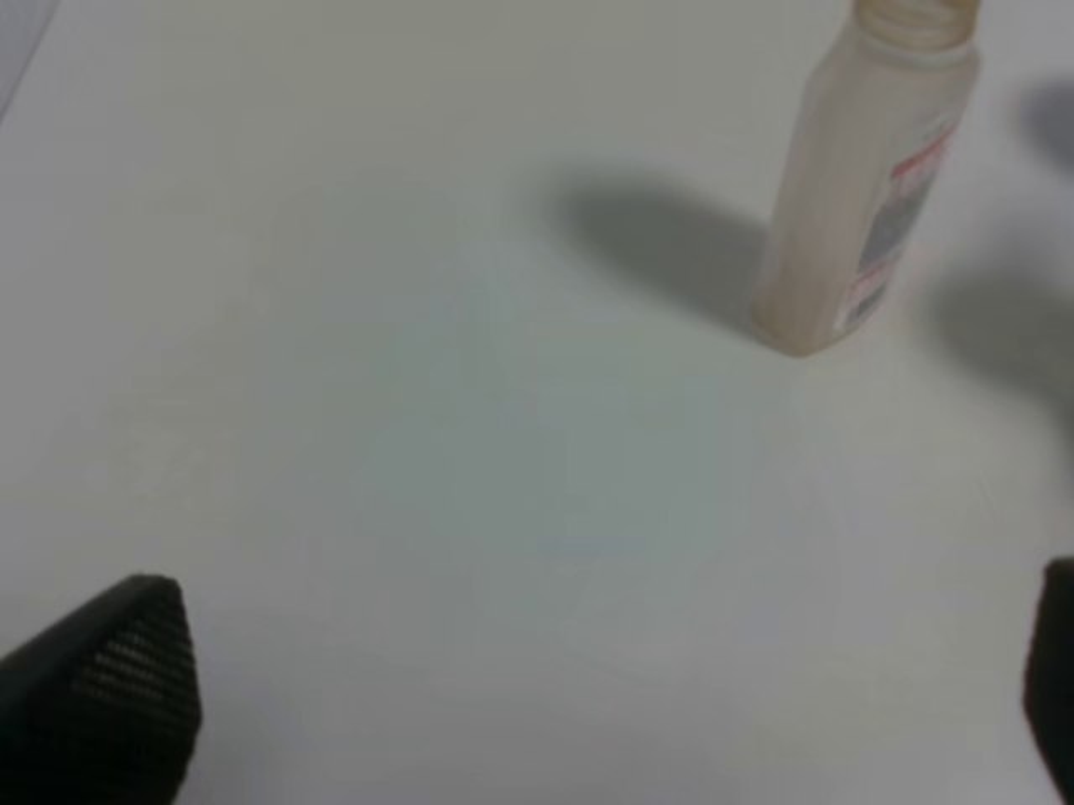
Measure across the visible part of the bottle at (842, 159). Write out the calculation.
True size ≈ 5.3 cm
Edge pixels: (793, 138), (927, 196)
Apparent size = √((927 - 793)² + (196 - 138)²) = 146 px
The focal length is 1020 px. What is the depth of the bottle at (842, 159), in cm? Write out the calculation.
Distance from the camera = focal length × true size / apparent size = 1020 × 5.3 / 146 = 37.0 cm
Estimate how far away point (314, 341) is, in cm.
41.7
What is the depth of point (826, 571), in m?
0.351
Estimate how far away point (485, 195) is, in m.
0.475
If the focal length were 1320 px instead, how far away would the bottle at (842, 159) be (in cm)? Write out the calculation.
Distance from the camera = focal length × true size / apparent size = 1320 × 5.3 / 146 = 47.9 cm
